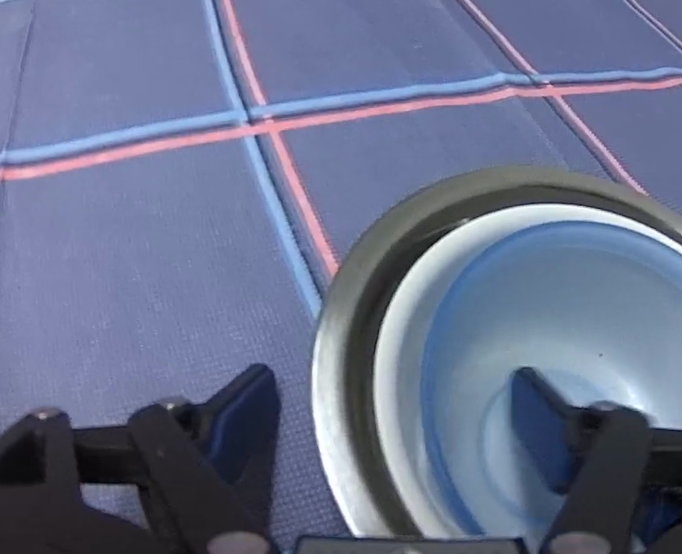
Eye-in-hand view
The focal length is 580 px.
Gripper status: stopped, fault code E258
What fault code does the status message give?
E258
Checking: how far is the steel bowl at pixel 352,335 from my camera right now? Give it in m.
0.123 m from the camera.
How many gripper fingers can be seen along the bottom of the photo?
Two gripper fingers can be seen.
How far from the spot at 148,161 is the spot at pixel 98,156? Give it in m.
Best guess: 0.022 m.
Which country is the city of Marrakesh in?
Marrakesh is in Morocco.
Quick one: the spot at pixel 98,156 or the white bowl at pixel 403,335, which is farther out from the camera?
The spot at pixel 98,156 is further away.
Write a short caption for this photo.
Nested bowls beneath a robot gripper
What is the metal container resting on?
It is resting on a dark blue cloth with a striped pattern.
